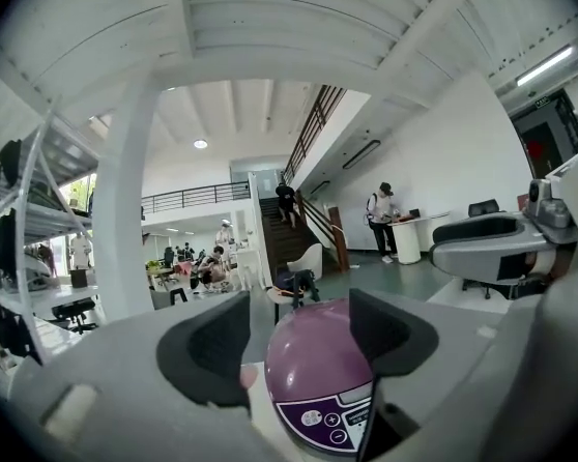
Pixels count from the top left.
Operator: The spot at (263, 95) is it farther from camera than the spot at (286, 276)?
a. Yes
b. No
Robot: a.
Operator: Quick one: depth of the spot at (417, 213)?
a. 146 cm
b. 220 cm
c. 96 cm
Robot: b.
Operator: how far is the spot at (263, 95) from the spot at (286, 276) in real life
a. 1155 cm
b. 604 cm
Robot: b.
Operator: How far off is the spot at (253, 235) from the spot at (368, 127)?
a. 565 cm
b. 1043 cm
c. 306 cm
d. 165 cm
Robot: c.
